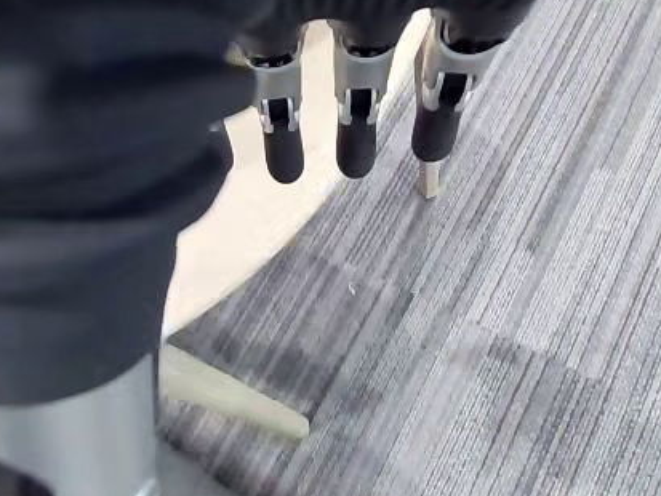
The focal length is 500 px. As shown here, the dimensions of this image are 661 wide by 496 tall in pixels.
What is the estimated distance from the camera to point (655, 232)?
0.63m

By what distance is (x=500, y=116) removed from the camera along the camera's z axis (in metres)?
0.71

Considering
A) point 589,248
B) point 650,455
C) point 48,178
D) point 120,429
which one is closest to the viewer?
point 48,178

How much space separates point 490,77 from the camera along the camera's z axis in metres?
0.74

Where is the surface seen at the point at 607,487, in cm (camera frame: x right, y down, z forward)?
(27.3, 23.8, 54.2)

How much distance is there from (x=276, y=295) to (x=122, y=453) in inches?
23.32

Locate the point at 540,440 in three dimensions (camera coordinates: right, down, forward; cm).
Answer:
(21.8, 20.3, 56.4)

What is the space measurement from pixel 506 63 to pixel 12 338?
2.592ft

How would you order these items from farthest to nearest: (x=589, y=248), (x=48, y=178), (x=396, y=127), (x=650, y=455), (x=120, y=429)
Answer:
1. (x=396, y=127)
2. (x=589, y=248)
3. (x=650, y=455)
4. (x=120, y=429)
5. (x=48, y=178)

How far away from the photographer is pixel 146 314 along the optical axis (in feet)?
0.23

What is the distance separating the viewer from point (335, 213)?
2.294 ft

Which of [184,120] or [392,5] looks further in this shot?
[392,5]

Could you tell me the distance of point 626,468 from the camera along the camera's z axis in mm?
546

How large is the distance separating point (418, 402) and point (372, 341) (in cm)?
8.6

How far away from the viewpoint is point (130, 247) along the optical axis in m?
0.06

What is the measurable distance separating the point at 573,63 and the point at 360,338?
472 mm

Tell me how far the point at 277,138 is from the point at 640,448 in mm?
556

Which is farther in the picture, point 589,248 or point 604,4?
point 604,4

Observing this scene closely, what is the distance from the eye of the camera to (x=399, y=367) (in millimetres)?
611

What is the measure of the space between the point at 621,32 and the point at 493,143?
234 millimetres

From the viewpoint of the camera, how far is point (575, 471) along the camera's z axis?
550mm

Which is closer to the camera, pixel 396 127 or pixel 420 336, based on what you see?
pixel 420 336

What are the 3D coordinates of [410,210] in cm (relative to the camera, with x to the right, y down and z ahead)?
(10.4, -5.0, 68.3)
